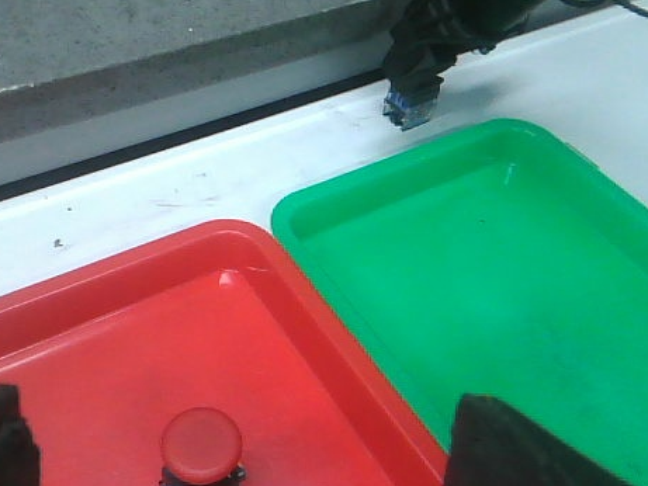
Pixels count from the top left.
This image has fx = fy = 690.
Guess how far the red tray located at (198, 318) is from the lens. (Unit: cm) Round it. 46
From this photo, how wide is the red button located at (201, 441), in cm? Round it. 4
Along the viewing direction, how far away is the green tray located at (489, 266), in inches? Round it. 20
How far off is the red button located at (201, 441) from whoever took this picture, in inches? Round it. 13
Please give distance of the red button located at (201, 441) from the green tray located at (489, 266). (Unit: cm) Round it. 28
